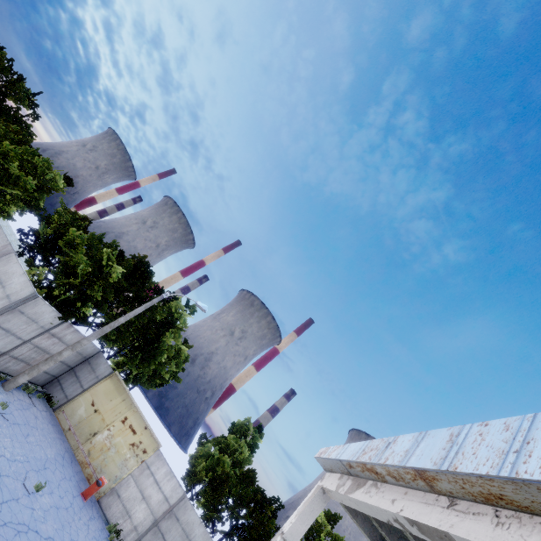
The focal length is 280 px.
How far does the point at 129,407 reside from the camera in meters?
17.8

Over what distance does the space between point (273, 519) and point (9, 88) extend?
4158 cm

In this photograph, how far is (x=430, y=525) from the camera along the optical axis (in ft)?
10.8

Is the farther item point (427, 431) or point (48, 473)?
point (48, 473)

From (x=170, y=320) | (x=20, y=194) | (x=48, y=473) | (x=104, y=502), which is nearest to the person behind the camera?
(x=48, y=473)

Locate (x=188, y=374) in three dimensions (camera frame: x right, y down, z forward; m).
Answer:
(-23.06, 29.54, 78.28)

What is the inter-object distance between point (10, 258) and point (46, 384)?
31.2 feet

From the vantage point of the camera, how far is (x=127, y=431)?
56.1ft

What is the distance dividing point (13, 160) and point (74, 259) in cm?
846

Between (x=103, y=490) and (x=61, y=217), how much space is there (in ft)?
52.6

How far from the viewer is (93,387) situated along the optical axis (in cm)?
1802

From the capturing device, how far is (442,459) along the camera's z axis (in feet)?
11.2

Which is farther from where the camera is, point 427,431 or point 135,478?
point 135,478

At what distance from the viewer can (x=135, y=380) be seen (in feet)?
88.3

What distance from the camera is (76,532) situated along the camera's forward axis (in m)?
11.9

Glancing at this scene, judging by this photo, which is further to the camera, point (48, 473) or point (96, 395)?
point (96, 395)

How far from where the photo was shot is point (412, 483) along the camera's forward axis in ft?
13.0

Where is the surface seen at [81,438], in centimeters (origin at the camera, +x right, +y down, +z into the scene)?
(-1132, 1012, 1651)

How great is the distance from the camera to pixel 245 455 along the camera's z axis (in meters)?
24.1

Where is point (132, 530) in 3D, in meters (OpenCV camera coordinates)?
(-7.44, 14.07, 14.84)

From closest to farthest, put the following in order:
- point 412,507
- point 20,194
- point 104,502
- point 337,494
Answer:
point 412,507 < point 337,494 < point 104,502 < point 20,194

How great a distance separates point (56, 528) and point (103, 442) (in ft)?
19.5

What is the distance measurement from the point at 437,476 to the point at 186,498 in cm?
1772
